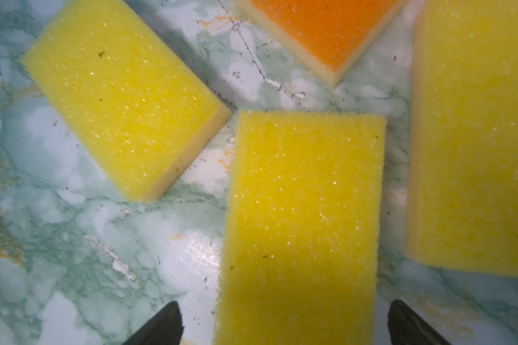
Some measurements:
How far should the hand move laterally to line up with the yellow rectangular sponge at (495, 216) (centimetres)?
8.9 to the right

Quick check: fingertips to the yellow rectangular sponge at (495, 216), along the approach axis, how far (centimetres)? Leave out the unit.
1.4

